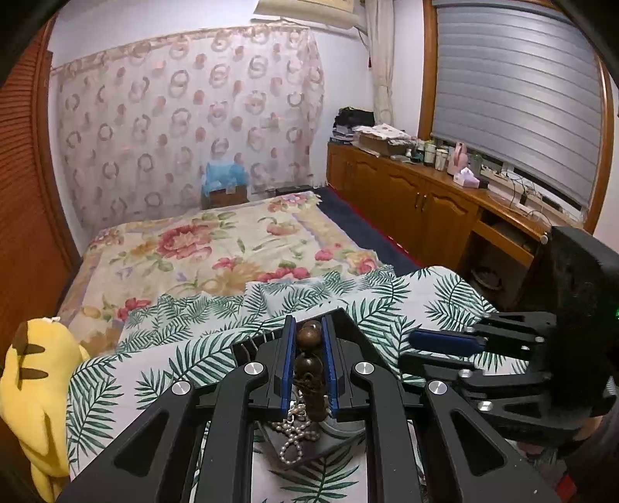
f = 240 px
Query: How do the spot at (173, 370) and the spot at (250, 235) compare, which is closer to the camera?
[a] the spot at (173, 370)
[b] the spot at (250, 235)
Result: [a]
Query: Guess how far the spot at (190, 119) is from the lens.
[a] 0.99 metres
[b] 0.68 metres
[c] 1.42 metres
Result: [c]
Query: distance the spot at (404, 307) and the spot at (190, 119)
[a] 1.02 metres
[b] 3.60 metres
[c] 1.92 metres
Result: [c]
